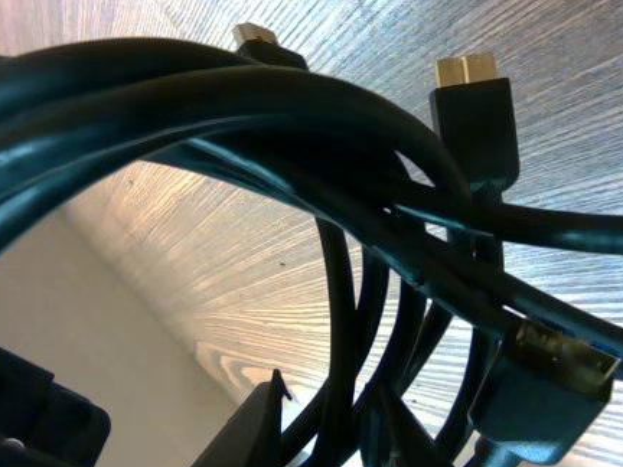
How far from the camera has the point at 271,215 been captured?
0.297m

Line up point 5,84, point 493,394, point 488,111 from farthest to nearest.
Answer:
point 488,111, point 493,394, point 5,84

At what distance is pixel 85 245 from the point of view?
76.6 cm

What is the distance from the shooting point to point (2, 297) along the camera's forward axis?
69.9cm

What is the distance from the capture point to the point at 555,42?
126mm

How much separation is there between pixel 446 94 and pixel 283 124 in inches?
1.78

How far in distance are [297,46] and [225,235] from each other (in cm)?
20.3

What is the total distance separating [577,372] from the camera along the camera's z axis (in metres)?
0.063

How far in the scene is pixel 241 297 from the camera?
17.23 inches

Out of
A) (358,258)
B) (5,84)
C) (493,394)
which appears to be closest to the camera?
(5,84)

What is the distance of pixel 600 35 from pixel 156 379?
2.624 feet

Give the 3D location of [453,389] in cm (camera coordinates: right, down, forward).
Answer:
(9.0, 9.9, 29.1)

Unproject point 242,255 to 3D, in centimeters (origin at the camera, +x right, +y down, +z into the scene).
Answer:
(-5.3, 1.8, 37.0)

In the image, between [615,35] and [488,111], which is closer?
[488,111]

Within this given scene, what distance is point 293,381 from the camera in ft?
1.675

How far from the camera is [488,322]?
0.074m

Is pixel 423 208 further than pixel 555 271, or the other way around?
pixel 555 271

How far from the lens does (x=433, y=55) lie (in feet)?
0.504

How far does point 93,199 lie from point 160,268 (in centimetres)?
11.6

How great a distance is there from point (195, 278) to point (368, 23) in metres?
0.384

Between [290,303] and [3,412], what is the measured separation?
0.247 meters

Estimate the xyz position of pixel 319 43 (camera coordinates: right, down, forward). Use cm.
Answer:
(0.3, -7.4, 18.2)

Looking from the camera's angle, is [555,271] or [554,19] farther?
[555,271]
